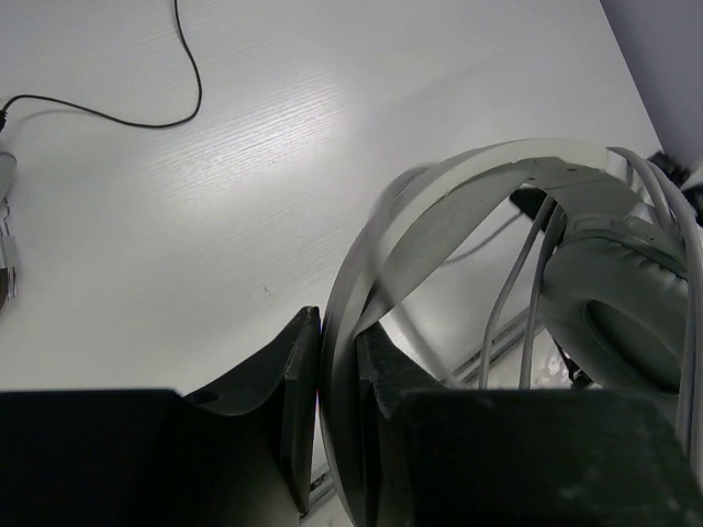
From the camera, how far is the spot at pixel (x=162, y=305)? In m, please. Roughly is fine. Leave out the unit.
0.40
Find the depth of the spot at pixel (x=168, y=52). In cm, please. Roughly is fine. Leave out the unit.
42
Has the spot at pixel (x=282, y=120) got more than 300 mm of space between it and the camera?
Yes.
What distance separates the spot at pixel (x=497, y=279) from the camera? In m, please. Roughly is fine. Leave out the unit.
0.55
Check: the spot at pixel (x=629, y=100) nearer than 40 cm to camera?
No.
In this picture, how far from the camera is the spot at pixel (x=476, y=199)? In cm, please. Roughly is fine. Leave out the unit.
15
